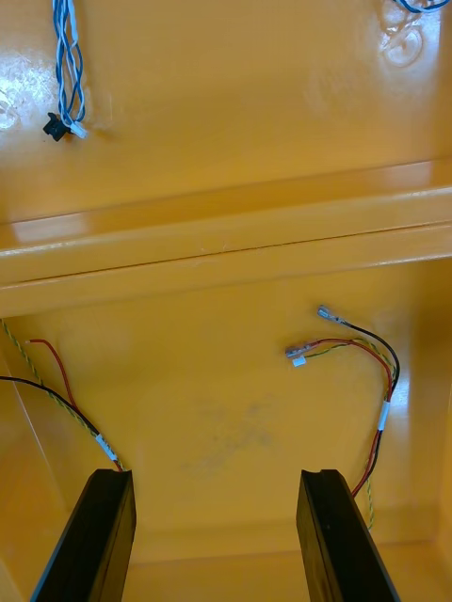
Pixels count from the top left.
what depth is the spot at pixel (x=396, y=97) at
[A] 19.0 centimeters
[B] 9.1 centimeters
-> A
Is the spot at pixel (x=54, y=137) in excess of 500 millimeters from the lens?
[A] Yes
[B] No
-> B
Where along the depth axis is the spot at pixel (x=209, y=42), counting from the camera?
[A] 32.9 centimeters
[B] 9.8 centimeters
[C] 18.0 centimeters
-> C
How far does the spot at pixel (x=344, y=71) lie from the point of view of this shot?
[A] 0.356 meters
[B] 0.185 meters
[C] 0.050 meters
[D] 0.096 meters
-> B
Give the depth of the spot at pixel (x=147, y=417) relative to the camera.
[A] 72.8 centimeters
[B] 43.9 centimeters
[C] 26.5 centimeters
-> C
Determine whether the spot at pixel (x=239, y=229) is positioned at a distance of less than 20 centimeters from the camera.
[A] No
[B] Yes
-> B
